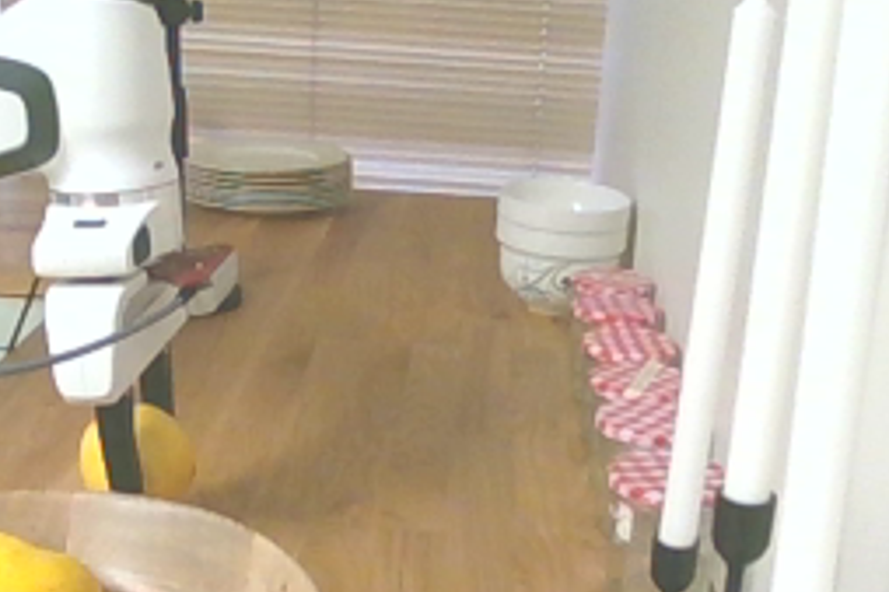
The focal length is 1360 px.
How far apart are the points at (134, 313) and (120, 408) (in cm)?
6.3
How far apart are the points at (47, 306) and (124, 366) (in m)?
0.064
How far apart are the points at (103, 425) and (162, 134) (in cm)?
19.6
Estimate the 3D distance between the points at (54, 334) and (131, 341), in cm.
6.0
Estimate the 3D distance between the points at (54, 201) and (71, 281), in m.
0.070
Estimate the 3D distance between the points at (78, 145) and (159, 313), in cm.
13.9
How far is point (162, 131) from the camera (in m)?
0.880
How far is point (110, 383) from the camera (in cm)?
84.3
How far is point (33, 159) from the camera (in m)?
0.853
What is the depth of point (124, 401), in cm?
89.3
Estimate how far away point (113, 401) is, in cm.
89.4
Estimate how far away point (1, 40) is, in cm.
84.4
